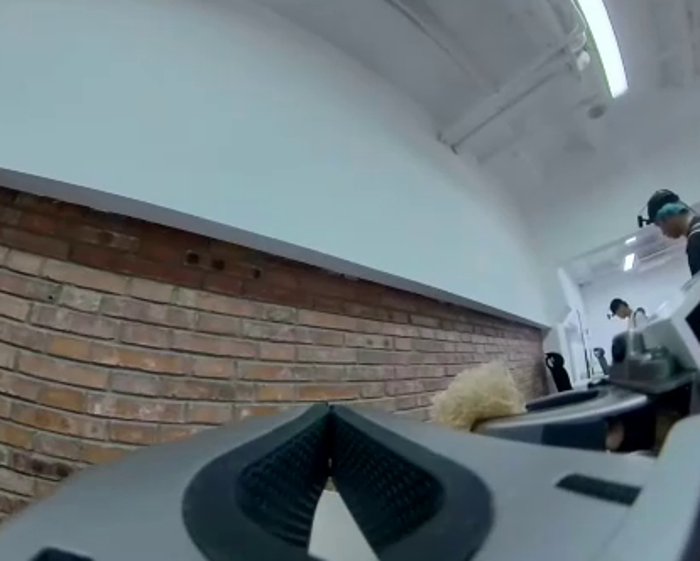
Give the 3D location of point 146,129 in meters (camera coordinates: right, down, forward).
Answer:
(-0.566, -0.433, 0.528)

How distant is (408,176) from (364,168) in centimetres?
34.7

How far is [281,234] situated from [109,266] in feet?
1.585

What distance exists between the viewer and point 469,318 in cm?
150.9

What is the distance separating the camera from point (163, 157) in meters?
0.544

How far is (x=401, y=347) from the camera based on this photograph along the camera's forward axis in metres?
1.064

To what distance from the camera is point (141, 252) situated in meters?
0.565

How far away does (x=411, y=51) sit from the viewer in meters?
1.560

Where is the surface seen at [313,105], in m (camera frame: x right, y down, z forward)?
(-0.155, -0.806, 1.029)

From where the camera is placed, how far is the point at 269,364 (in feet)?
2.303

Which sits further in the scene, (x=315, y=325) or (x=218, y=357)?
(x=315, y=325)

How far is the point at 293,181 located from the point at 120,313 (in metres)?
0.642

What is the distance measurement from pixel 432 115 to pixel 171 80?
2.162 meters

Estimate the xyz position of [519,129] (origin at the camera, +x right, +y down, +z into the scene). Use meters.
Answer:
(1.791, -1.559, 2.196)

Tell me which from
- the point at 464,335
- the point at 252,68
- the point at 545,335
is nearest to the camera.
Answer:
the point at 252,68

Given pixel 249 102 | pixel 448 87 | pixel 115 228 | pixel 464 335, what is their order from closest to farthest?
pixel 115 228, pixel 249 102, pixel 464 335, pixel 448 87

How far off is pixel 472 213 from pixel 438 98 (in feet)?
3.714

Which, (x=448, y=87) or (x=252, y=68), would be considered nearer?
(x=252, y=68)

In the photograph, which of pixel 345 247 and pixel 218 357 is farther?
pixel 345 247

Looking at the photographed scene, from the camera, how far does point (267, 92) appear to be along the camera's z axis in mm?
880

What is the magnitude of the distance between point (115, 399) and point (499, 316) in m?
2.206

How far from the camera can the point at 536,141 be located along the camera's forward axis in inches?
91.62

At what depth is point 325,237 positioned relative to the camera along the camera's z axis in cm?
80.4
